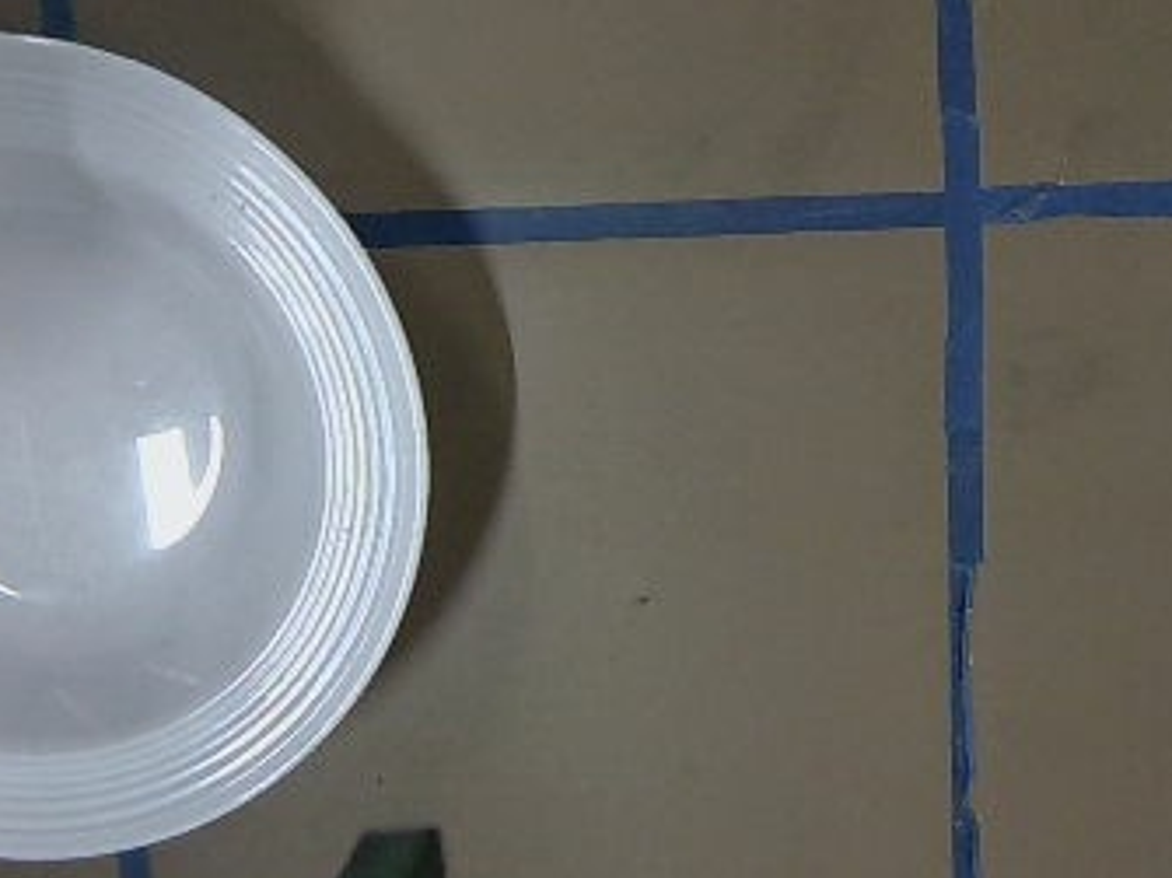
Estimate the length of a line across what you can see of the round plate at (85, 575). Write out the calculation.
Actual size: about 22.3 cm
Edge pixels: (57, 43), (57, 855)
Size in the image = 855 - 43 = 812 px
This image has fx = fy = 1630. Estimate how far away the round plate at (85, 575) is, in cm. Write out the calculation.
Distance = focal length * actual size / size in the image = 1630 * 22.3 / 812 = 44.8 cm
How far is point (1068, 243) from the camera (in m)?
0.45
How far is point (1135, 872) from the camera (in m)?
0.48
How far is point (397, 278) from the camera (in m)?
0.45
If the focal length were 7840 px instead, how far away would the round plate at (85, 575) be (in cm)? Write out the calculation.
Distance = focal length * actual size / size in the image = 7840 * 22.3 / 812 = 215.3 cm
